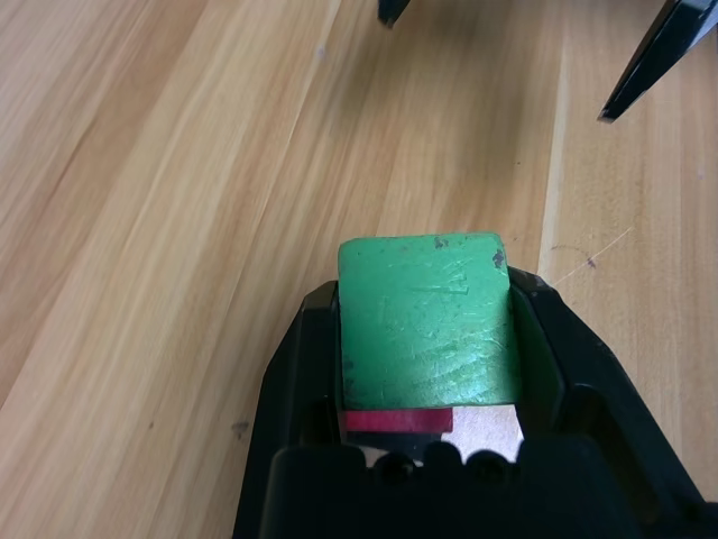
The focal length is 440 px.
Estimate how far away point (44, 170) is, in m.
0.223
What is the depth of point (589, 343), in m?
0.088
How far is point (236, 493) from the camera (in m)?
0.179
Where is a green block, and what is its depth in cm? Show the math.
Pixel: (427, 325)
Edges: (424, 236), (433, 407)
Apparent size = sqrt((433 - 424)^2 + (407 - 236)^2) = 171 px
Real size: about 4.2 cm
Depth = focal length * real size / apparent size = 440 * 4.2 / 171 = 10.8 cm
